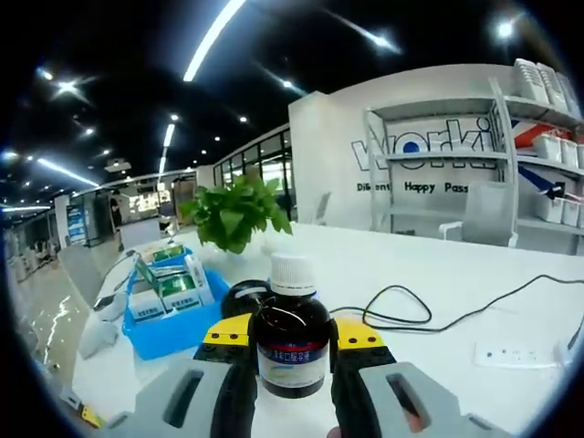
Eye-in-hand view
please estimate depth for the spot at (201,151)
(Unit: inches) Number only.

207.4

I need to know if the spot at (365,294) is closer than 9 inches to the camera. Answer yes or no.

no

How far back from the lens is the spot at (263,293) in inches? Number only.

8.4

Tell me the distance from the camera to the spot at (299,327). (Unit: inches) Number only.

3.5

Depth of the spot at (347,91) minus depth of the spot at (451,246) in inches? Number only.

72.4

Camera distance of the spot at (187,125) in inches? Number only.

135.4

